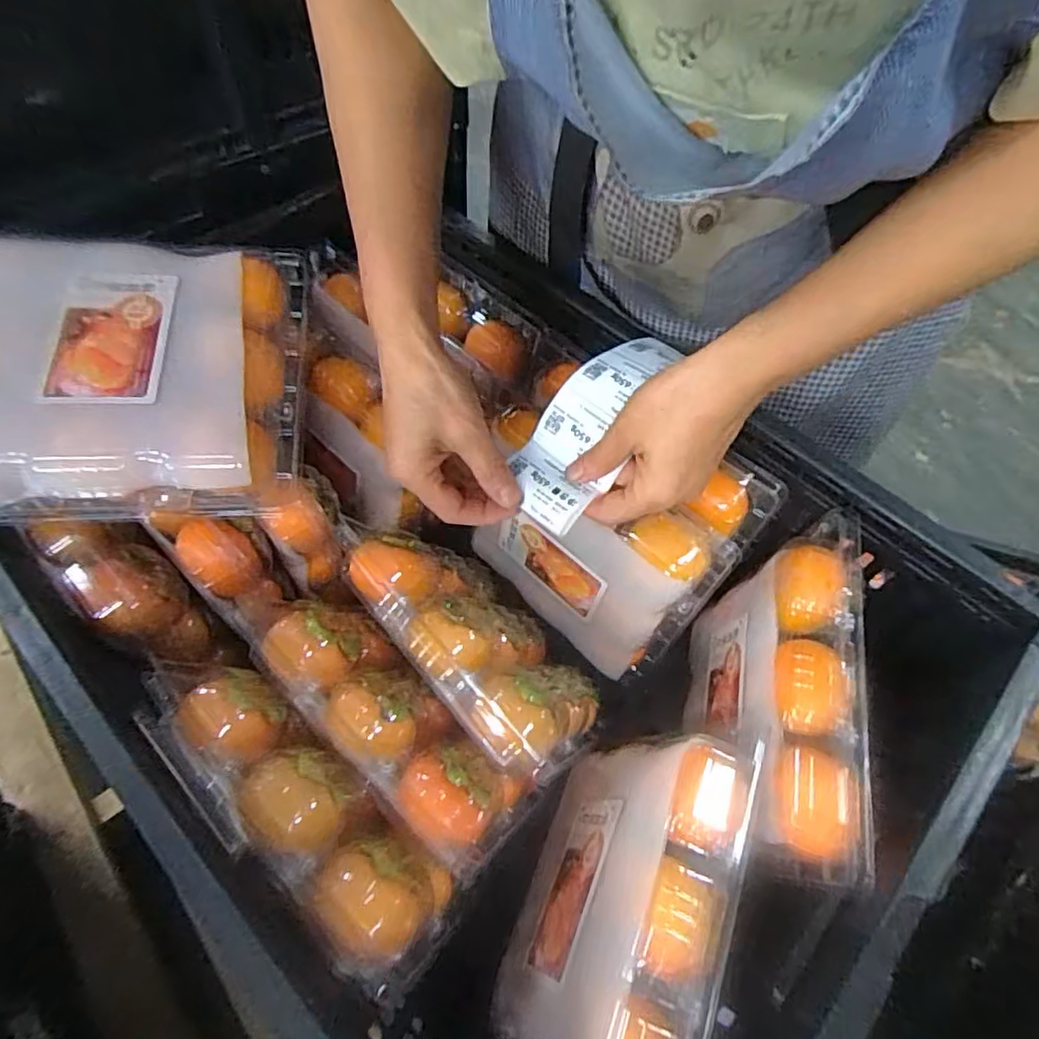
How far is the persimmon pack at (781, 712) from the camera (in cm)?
38.7
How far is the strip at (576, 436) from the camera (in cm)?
38.0
